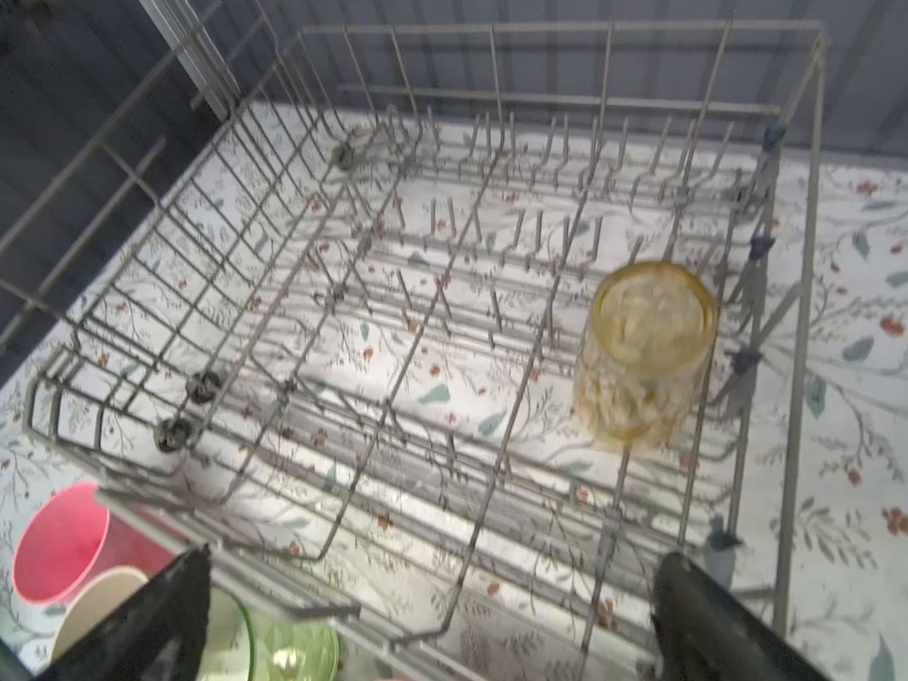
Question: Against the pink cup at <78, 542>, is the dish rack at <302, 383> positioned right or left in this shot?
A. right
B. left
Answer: A

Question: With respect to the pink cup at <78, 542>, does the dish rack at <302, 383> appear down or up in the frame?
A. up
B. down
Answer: A

